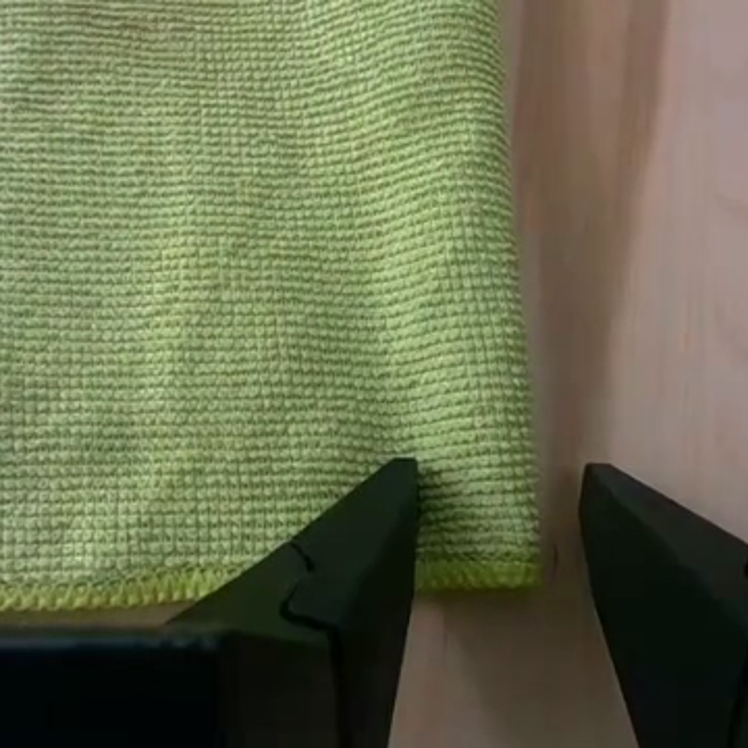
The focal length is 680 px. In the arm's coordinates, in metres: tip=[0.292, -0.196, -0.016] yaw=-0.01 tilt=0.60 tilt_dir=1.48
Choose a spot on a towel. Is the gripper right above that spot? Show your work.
Towel: at (150, 266)
Going straight down, the gripper lands at: (511, 497)
Error right in the image ≈ -0.060 m
Error up in the image ≈ 0.037 m
Image right, in the arm's axes = (cos(yaw), sin(yaw)) = (cos(-0.01), sin(-0.01)) = (1.000, -0.010)
Image up, in the arm's axes = (-sin(yaw), cos(yaw)) = (0.010, 1.000)
Move = error right * image right + error up * image up = -0.060 * (1.000, -0.010) + 0.037 * (0.010, 1.000) = (-0.060, 0.038) m
New position = tip + move = (0.292, -0.196) + (-0.060, 0.038) = (0.232, -0.158) m
Length of the move = sqrt((-0.060)^2 + 0.038^2) = 0.071 m
Lined up (within 0.02 m)? 0.071 >= 0.02, so no
